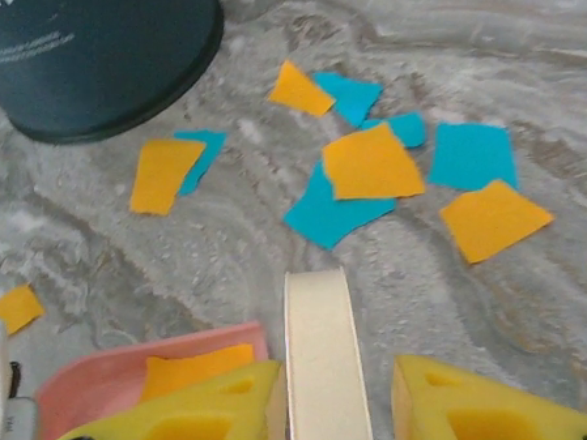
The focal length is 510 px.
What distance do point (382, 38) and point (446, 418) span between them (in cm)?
40.5

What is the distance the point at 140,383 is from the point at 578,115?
33.6cm

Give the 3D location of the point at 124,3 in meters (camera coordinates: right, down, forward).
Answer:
(-0.127, -0.164, 0.385)

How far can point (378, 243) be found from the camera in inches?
13.08

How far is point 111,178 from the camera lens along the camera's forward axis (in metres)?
0.43

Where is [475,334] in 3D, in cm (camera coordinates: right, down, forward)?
(10.3, 6.5, 28.7)

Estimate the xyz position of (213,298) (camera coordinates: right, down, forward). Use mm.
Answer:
(-52, 52, 347)

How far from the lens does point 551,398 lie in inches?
10.27

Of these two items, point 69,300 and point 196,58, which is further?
point 196,58

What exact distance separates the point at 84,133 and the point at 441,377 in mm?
435

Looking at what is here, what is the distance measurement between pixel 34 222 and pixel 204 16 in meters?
0.23

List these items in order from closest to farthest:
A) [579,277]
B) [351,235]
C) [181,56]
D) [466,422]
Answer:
1. [466,422]
2. [579,277]
3. [351,235]
4. [181,56]

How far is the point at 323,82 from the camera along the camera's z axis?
0.41m

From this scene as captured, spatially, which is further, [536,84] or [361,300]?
[536,84]

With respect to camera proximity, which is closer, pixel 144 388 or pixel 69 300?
pixel 144 388

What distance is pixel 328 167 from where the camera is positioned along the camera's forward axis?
1.217 ft

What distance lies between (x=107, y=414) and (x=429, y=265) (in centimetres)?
21.1

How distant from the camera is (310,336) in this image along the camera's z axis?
160 millimetres

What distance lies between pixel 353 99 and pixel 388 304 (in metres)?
0.17

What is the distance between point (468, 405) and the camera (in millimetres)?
71

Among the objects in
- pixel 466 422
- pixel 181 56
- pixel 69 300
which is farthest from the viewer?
pixel 181 56

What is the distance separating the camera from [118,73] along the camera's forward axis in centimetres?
41.2

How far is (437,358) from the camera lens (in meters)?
0.29
